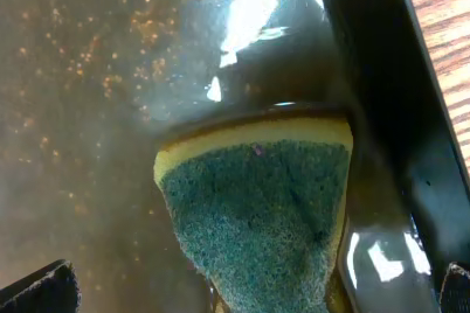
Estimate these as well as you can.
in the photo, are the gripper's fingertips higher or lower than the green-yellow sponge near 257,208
Lower

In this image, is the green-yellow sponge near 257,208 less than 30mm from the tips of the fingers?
Yep

